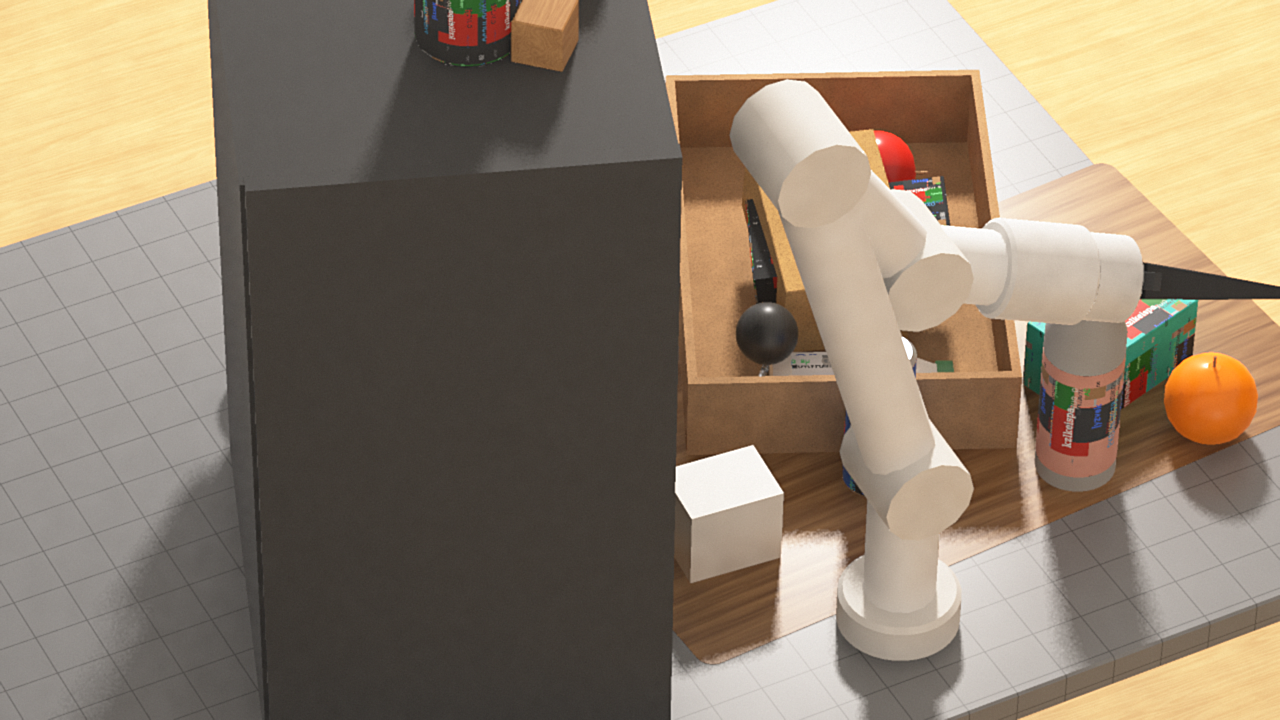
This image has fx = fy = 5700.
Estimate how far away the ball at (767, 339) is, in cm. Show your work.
True size ≈ 4.8 cm
Endpoints: (767, 302), (767, 364)
Size in pixels = 364 − 302 = 62 px
Distance = focal length × true size ÷ size in pixels = 5700 × 4.8 ÷ 62 = 441.3 cm
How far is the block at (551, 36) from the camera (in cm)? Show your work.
True size ≈ 4.7 cm
Endpoints: (511, 36), (578, 36)
Size in pixels = 578 − 511 = 67 px
Distance = focal length × true size ÷ size in pixels = 5700 × 4.7 ÷ 67 = 399.9 cm
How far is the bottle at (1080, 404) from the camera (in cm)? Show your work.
True size ≈ 6.2 cm
Endpoints: (1039, 401), (1120, 408)
Size in pixels = √((1120 − 1039)² + (408 − 401)²) = 81 px
Distance = focal length × true size ÷ size in pixels = 5700 × 6.2 ÷ 81 = 436.3 cm
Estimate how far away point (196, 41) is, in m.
5.894
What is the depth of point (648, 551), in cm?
412.1
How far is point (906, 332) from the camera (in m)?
4.535
